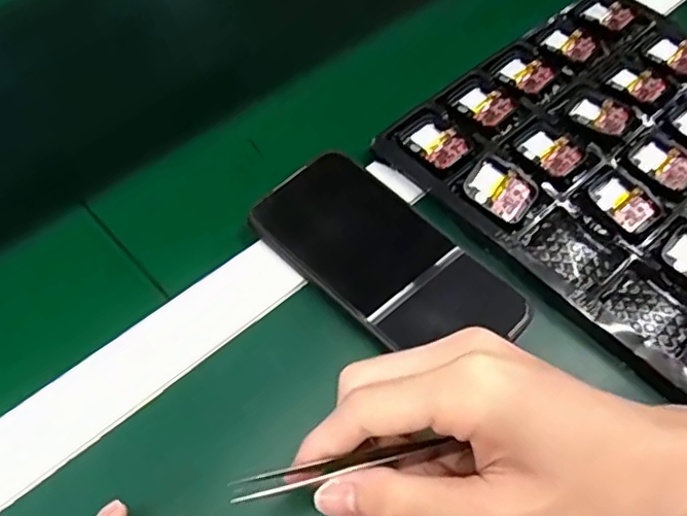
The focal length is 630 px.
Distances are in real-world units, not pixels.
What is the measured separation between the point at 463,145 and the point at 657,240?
0.134 metres

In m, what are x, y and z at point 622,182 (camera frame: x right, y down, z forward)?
(0.178, -0.047, 0.400)

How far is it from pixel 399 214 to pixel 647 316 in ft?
0.502

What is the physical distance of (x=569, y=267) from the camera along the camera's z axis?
36.9 centimetres

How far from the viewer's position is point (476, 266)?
36.3cm

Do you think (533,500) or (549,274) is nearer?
(533,500)

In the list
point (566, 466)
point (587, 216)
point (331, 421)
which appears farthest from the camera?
point (587, 216)

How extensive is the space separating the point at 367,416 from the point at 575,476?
2.97 inches

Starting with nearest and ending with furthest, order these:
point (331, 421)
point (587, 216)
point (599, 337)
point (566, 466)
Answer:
point (566, 466)
point (331, 421)
point (599, 337)
point (587, 216)

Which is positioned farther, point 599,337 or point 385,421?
point 599,337

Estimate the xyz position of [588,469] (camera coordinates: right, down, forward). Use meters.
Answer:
(0.084, 0.072, 0.209)

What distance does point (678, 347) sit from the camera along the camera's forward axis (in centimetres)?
33.8

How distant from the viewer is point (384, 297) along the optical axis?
0.351 m

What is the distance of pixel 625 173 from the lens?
0.403 meters

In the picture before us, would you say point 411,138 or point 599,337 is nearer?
point 599,337

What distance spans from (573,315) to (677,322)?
59 millimetres

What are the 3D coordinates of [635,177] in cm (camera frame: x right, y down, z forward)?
(18.6, -5.0, 40.1)

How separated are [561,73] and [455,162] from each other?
0.121 meters

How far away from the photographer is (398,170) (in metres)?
0.410

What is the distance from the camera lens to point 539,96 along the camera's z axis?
44.4 cm

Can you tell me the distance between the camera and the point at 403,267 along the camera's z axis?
0.364 metres

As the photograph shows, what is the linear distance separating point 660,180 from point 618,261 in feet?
0.236

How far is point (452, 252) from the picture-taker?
0.367 meters
